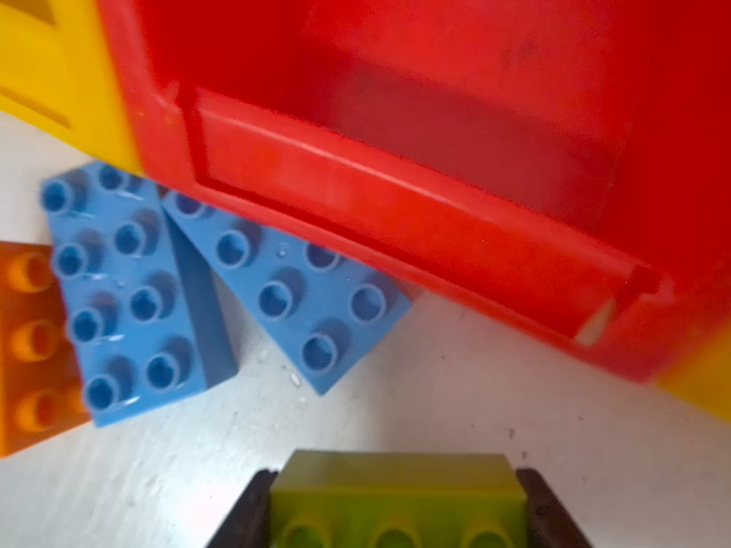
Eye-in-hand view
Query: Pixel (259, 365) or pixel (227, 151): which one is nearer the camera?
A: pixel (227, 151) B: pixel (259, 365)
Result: A
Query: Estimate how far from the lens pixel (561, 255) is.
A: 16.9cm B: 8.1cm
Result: B
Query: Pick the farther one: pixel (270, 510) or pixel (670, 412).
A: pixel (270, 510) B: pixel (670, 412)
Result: B
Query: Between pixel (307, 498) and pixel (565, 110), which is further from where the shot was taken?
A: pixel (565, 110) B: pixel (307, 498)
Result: A
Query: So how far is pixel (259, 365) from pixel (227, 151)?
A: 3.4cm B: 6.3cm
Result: B
